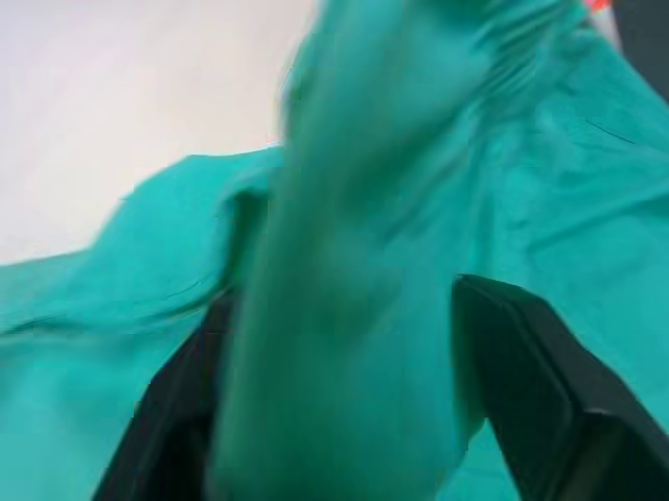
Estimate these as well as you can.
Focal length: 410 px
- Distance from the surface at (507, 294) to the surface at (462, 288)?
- 1.2 centimeters
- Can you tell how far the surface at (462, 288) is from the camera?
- 8.8 centimeters
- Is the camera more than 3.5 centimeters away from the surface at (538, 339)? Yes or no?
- Yes
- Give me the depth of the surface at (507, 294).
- 7.7 centimeters
